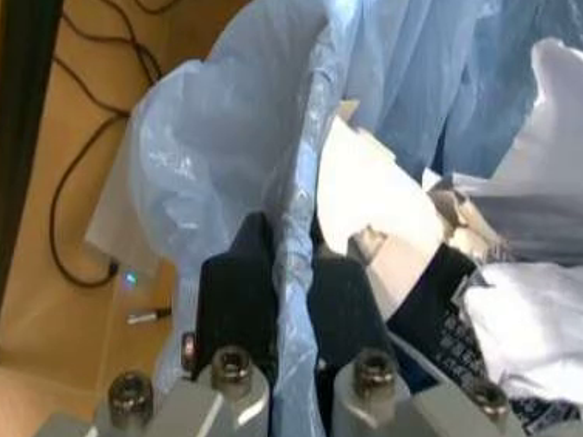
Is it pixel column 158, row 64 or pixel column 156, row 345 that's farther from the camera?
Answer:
Pixel column 158, row 64
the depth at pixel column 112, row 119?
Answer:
1007 mm
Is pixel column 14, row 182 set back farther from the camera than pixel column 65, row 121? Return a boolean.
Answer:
False
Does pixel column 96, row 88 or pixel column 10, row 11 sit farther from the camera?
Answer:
Pixel column 96, row 88
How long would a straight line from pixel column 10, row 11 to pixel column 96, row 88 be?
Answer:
690 mm
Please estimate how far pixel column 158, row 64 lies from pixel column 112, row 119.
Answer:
163 mm
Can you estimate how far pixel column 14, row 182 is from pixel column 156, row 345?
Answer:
440 mm
